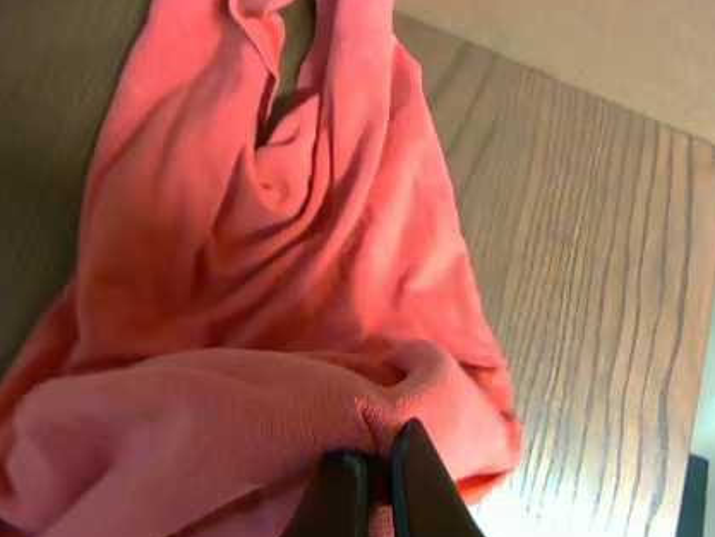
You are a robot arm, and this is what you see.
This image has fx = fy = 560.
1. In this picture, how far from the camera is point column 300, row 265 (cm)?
about 28 cm
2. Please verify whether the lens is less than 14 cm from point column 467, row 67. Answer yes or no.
no
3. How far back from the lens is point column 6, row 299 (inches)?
about 11 in
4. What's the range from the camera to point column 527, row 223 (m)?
about 0.33 m
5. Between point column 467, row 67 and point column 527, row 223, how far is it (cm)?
about 10 cm
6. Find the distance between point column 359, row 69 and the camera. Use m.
about 0.29 m
